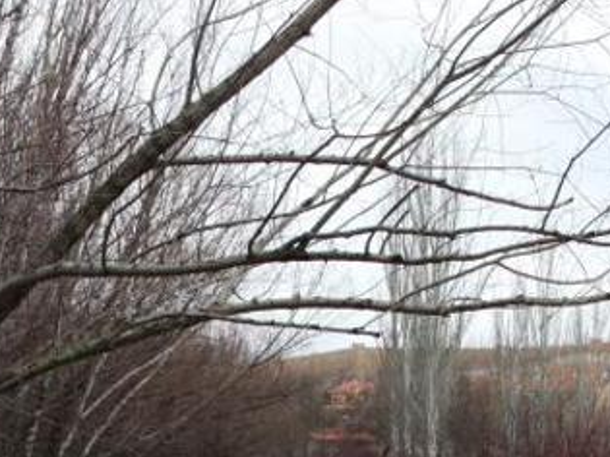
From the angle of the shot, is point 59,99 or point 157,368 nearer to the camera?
point 59,99

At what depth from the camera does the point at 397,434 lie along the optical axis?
41594mm

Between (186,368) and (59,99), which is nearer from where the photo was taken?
(59,99)

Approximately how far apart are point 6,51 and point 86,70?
3.88ft

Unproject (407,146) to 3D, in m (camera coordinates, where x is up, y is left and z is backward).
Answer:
(0.30, -0.37, -5.10)

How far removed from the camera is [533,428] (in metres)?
20.8

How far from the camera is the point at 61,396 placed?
42.6ft

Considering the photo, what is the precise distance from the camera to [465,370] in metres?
42.1

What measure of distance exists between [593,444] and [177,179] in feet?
28.3

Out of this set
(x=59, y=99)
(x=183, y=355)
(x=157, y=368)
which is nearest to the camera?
(x=59, y=99)

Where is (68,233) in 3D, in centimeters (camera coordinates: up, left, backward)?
(-2, 99, -568)

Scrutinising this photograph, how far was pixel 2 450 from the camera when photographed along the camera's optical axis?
13147 mm

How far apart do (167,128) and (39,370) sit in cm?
116

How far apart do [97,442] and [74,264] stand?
9386 mm

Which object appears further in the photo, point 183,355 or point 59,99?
point 183,355

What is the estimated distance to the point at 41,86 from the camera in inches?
370

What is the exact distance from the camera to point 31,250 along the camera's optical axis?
9.82 metres

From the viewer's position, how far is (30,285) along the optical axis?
210 inches

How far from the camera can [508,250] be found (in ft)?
15.9

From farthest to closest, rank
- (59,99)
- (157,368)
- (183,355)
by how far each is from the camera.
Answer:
(183,355) → (157,368) → (59,99)

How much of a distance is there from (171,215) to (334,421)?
35788 mm

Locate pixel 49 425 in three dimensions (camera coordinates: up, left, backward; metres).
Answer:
(-1.95, 2.54, -13.31)

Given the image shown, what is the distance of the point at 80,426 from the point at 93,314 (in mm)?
3547
